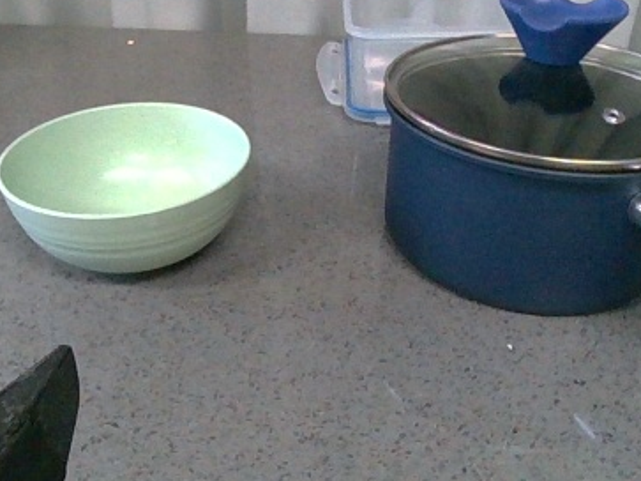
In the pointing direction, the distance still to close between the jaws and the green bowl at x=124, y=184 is 30.9 cm.
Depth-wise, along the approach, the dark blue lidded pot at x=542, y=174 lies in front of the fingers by 19.3 cm.
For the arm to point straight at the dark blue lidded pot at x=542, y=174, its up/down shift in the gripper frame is 6.9 cm down.
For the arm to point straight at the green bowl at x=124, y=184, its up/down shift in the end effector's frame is 13.6 cm down.
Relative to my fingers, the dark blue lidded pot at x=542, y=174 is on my right.
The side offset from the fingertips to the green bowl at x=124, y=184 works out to 11.5 cm to the left.
